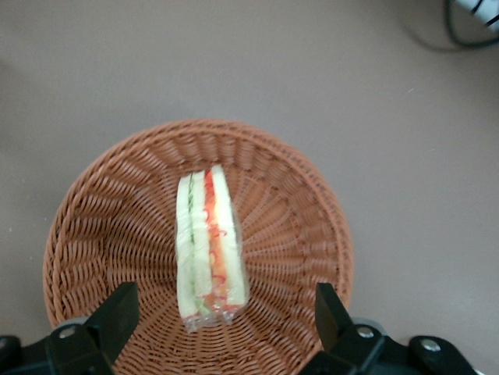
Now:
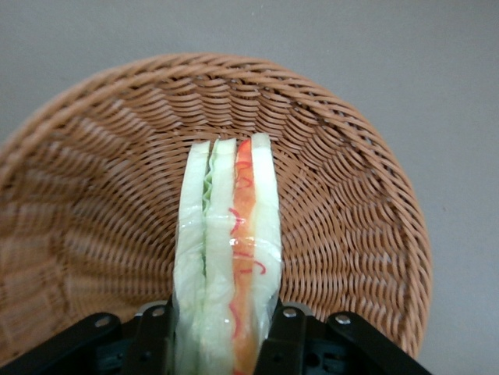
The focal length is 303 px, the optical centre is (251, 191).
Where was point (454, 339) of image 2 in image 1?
[387, 305]
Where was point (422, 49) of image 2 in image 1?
[346, 102]
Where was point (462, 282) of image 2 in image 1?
[389, 263]
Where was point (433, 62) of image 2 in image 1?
[355, 110]
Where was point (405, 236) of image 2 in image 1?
[334, 228]
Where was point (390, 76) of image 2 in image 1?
[325, 121]
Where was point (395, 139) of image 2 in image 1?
[332, 164]
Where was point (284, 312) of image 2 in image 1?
on the gripper
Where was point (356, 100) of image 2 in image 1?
[303, 139]
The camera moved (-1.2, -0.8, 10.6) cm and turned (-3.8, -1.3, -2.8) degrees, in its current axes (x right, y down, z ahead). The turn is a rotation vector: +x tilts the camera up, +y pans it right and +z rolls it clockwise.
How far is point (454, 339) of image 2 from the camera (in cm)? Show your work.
Match in image 1: (387, 305)
Lens distortion: small
With the camera's turn undone = (387, 305) rotated by (3.8, 1.3, 2.8) degrees = (387, 290)
Parallax in x = 387 - 454 = -67 px
Pixels from centre = 387 - 251 = 136 px
Depth = (focal length · move right - pixels from centre · move ahead) / parallax = (303 · (-1.2) - 136 · 10.6) / (-67) = (-363.6 - 1441.6) / (-67) = -1805.2 / (-67) = 26.9 cm
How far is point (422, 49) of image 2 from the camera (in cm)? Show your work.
Match in image 1: (346, 102)
Lens distortion: small
With the camera's turn undone = (346, 102) rotated by (3.8, 1.3, 2.8) degrees = (361, 84)
Parallax in x = 361 - 422 = -61 px
Pixels from centre = 361 - 251 = 110 px
Depth = (focal length · move right - pixels from centre · move ahead) / parallax = (303 · (-1.2) - 110 · 10.6) / (-61) = (-363.6 - 1166) / (-61) = -1529.6 / (-61) = 25.1 cm
